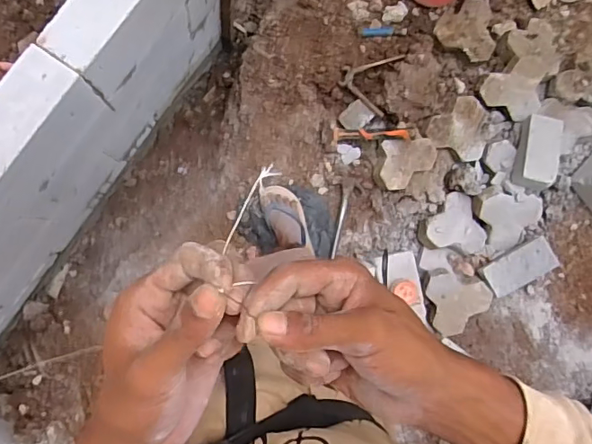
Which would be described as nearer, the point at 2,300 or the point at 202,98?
the point at 2,300

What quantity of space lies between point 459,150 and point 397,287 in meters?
0.45

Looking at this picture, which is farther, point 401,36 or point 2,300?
point 401,36

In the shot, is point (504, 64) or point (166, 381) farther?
point (504, 64)

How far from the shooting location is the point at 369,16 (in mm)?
1500

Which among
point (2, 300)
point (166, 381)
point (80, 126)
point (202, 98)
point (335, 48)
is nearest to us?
point (166, 381)

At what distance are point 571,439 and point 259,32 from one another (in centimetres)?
147.3

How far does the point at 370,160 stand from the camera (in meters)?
1.48

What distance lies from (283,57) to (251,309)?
1372 mm

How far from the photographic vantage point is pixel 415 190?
57.95 inches

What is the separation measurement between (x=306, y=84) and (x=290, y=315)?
1.31m

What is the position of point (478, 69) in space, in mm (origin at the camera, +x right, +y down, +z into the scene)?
(567, -474, 1534)

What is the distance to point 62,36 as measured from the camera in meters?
0.89

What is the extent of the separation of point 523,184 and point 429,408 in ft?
4.29

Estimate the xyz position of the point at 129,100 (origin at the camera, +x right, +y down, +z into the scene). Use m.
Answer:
(-0.402, -0.295, 1.210)

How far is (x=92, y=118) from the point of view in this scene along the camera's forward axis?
1.07 metres

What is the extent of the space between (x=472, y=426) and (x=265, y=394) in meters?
0.17

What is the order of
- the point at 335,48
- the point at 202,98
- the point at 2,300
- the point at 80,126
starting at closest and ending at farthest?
the point at 80,126
the point at 2,300
the point at 335,48
the point at 202,98

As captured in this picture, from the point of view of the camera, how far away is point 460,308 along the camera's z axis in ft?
4.80

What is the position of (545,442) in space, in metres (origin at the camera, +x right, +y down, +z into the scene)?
(0.152, 0.134, 0.308)

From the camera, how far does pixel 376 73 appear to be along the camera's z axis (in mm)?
1489

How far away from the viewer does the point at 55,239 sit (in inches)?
55.36

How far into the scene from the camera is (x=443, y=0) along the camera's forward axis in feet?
5.06
